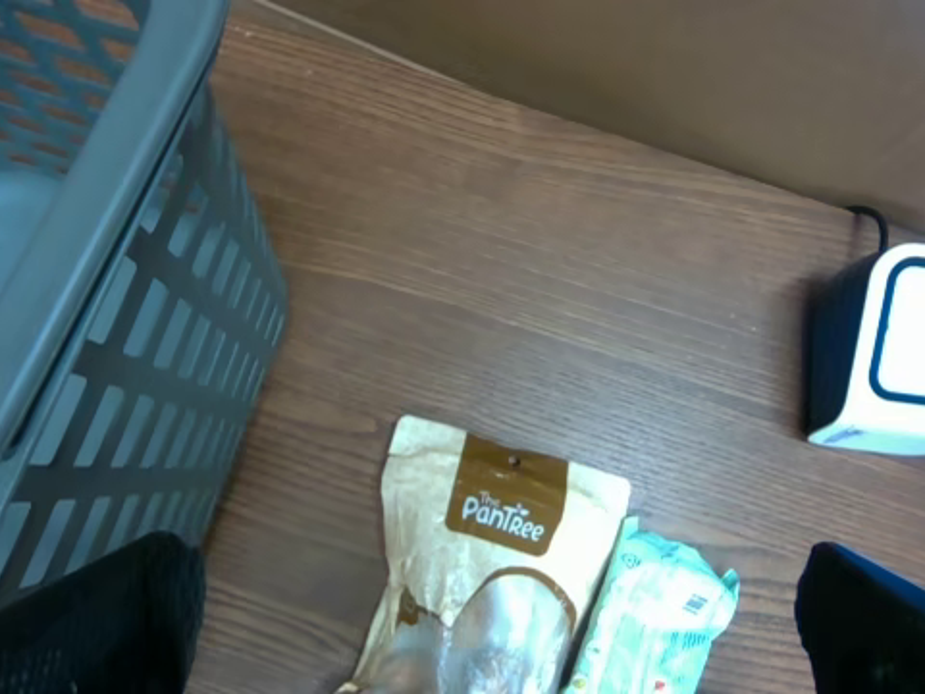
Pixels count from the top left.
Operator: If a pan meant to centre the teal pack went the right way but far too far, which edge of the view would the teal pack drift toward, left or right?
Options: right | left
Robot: left
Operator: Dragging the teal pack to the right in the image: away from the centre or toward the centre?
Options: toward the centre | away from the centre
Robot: away from the centre
